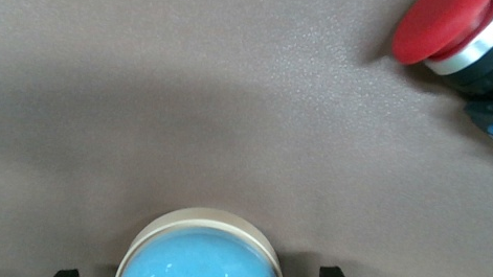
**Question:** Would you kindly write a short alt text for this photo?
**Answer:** A round blue object with a pale rim and a red-topped object sit at the edges of a plain greyish surface.

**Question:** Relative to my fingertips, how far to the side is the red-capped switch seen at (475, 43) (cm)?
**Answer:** 8.5 centimeters to the right

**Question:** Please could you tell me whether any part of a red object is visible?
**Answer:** Yes, at the upper right.

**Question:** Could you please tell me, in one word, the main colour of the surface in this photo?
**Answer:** Grey

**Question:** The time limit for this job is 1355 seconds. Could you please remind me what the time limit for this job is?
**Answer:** The time limit for this job is 1355 seconds.

